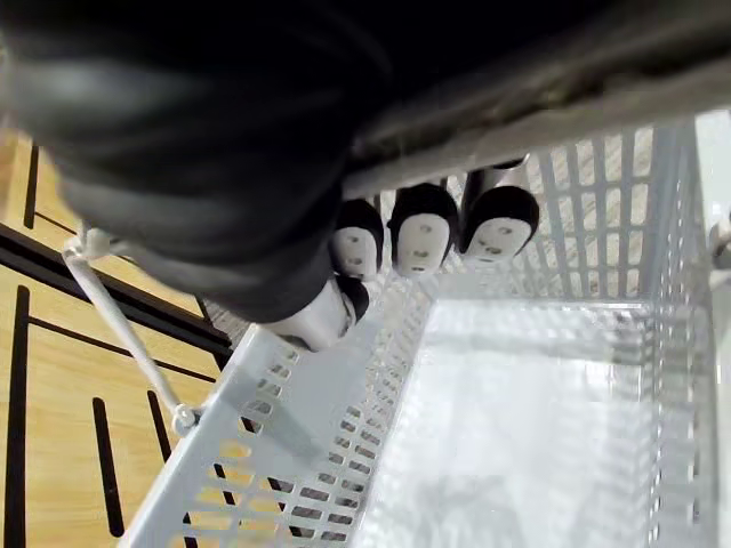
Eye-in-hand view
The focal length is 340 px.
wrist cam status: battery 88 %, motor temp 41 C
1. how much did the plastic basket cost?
Can't tell the basket's price from a photo.
2. Work out whether the spot at pixel [609, 338] or the handle near [594, 115] is the more distant one.
The spot at pixel [609, 338].
3. Pick the farther one: the spot at pixel [376, 502] or the spot at pixel [230, 169].
The spot at pixel [376, 502].
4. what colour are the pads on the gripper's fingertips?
The fingertip pads are white or pale grey, with black around them.
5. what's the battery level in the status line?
The battery is at 88 %.
6. Estimate the camera's range to the spot at pixel [433, 467].
30.8 cm.
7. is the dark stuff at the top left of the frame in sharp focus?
No, it's blurry.
8. Which of the spot at pixel [471, 252] and the spot at pixel [532, 347] is at the front, depth-wise?
The spot at pixel [471, 252].
